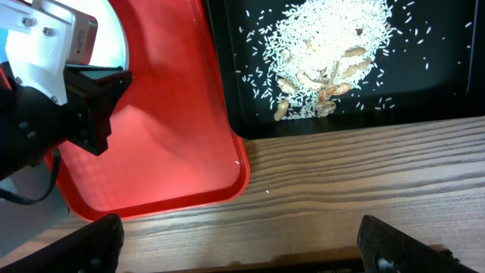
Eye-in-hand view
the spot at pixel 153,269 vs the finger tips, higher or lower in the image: lower
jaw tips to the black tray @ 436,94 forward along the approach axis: 7.4 inches
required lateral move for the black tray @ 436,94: right
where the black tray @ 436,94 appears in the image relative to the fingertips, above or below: above
